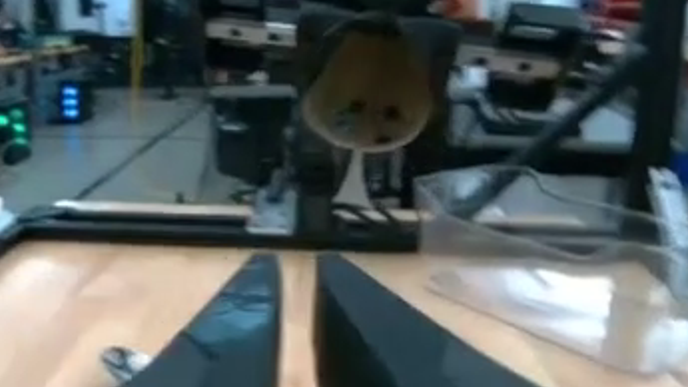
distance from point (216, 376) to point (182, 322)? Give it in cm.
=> 53.3cm.
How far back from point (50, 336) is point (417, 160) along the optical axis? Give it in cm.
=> 60.9cm.
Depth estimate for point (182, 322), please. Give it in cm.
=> 57.1cm.
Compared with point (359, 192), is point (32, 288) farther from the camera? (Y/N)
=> N.
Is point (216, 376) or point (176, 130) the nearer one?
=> Point (216, 376).
